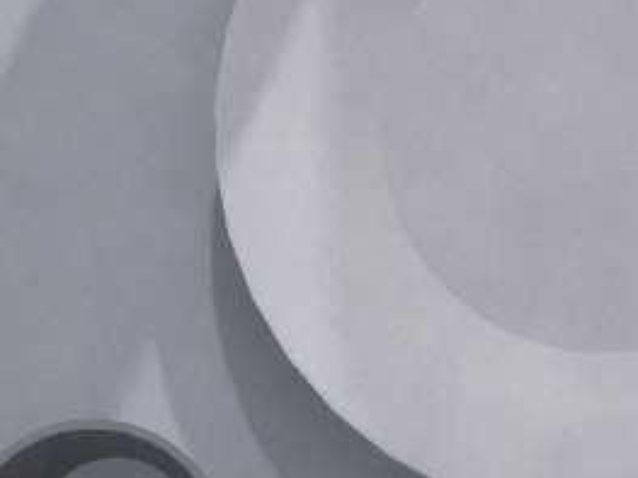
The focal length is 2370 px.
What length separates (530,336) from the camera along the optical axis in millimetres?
795

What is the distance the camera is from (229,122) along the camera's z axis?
30.67 inches

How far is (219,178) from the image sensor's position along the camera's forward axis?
2.551ft

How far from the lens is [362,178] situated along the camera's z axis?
0.80 metres

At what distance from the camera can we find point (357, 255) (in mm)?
791

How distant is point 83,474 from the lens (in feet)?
2.61

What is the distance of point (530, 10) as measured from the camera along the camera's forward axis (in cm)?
80.0
